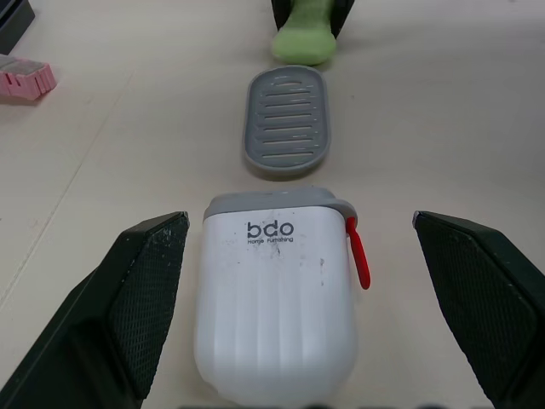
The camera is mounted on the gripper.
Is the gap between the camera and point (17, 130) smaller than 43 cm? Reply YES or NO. YES
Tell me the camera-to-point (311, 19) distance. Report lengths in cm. 25.3 cm
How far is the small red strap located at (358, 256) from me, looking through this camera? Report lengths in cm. 15.2 cm
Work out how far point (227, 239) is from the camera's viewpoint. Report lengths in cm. 14.0 cm
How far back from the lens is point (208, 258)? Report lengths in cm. 13.9 cm
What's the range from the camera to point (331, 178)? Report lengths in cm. 19.4 cm
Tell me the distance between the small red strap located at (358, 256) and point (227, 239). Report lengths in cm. 5.9 cm
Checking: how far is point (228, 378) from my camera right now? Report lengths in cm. 11.8 cm
